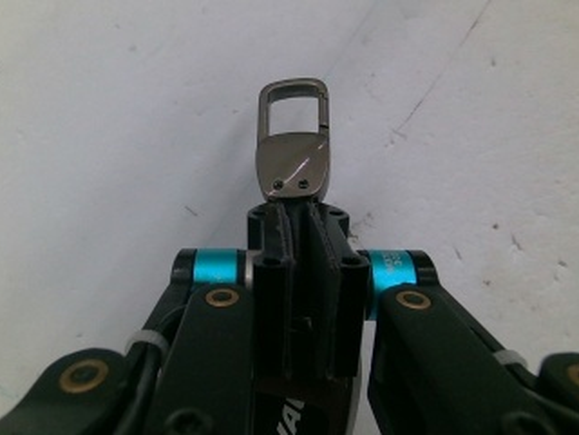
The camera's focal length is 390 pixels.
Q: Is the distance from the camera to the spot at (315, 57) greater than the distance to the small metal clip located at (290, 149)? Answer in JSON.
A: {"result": true}
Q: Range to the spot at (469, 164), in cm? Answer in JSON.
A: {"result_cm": 14.8}
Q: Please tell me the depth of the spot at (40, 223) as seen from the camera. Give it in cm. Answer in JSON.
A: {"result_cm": 13.9}
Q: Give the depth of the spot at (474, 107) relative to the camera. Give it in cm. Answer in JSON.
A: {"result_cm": 15.1}
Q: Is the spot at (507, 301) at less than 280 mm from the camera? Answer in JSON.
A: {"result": true}
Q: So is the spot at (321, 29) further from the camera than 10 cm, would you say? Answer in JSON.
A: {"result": true}
